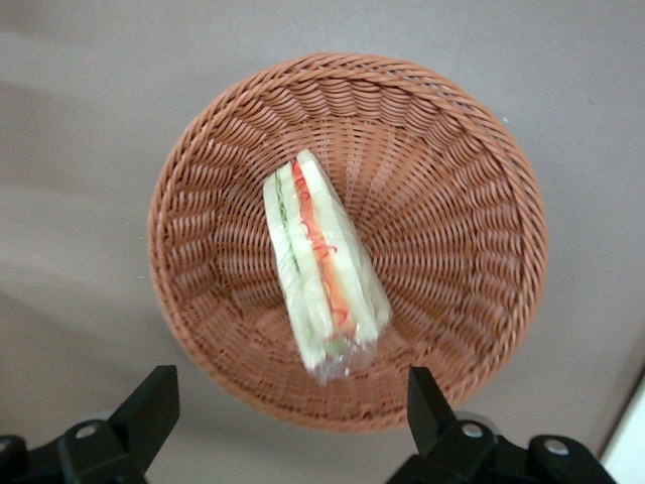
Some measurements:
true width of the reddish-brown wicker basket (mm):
285
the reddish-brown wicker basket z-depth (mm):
306
